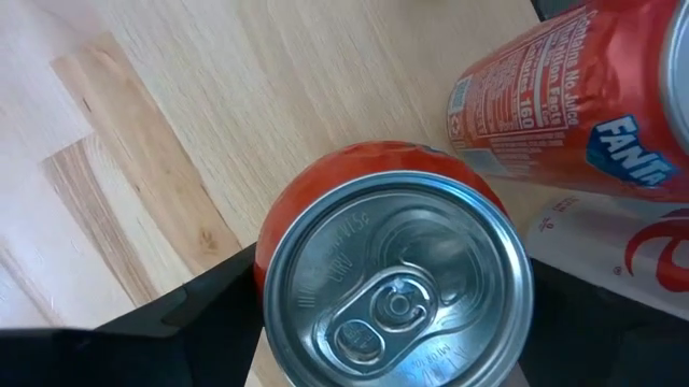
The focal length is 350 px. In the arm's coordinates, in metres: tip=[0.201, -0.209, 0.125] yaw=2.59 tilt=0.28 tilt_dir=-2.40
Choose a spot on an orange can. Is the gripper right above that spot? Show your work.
Orange can: pixel (393, 285)
Going straight down, the gripper lands at: (379, 257)
Error right in the picture ≈ -0.002 m
Error up in the picture ≈ 0.001 m
Picture right, in the arm's axes = (cos(yaw), sin(yaw)) = (cos(2.59), sin(2.59)) = (-0.852, 0.524)
Picture up, in the arm's axes = (-sin(yaw), cos(yaw)) = (-0.524, -0.852)
Move = error right × picture right + error up × picture up = -0.002 × (-0.852, 0.524) + 0.001 × (-0.524, -0.852) = (0.001, -0.002) m
Goal = tip + move = (0.201, -0.209) + (0.001, -0.002) = (0.202, -0.211) m
Distance to move = √(0.001² + (-0.002)²) = 0.002 m
Lined up (within 0.02 m)? 0.002 < 0.02, so yes
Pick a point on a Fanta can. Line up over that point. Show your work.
Fanta can: pixel (582, 108)
Going straight down, the gripper lands at: (379, 257)
Error right in the picture ≈ 0.046 m
Error up in the picture ≈ 0.042 m
Picture right, in the arm's axes = (cos(yaw), sin(yaw)) = (cos(2.59), sin(2.59)) = (-0.852, 0.524)
Picture up, in the arm's axes = (-sin(yaw), cos(yaw)) = (-0.524, -0.852)
Move = error right × picture right + error up × picture up = 0.046 × (-0.852, 0.524) + 0.042 × (-0.524, -0.852) = (-0.061, -0.012) m
Goal = tip + move = (0.201, -0.209) + (-0.061, -0.012) = (0.140, -0.221) m
Distance to move = √((-0.061)² + (-0.012)²) = 0.062 m
Already lined up (within 0.02 m)? 0.062 ≥ 0.02, so no
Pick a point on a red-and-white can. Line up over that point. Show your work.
Red-and-white can: pixel (646, 247)
Going straight down, the gripper lands at: (379, 257)
Error right in the picture ≈ 0.096 m
Error up in the picture ≈ -0.001 m
Picture right, in the arm's axes = (cos(yaw), sin(yaw)) = (cos(2.59), sin(2.59)) = (-0.852, 0.524)
Picture up, in the arm's axes = (-sin(yaw), cos(yaw)) = (-0.524, -0.852)
Move = error right × picture right + error up × picture up = 0.096 × (-0.852, 0.524) + (-0.001) × (-0.524, -0.852) = (-0.081, 0.051) m
Goal = tip + move = (0.201, -0.209) + (-0.081, 0.051) = (0.120, -0.158) m
Distance to move = √((-0.081)² + 0.051²) = 0.096 m
Already lined up (within 0.02 m)? 0.096 ≥ 0.02, so no
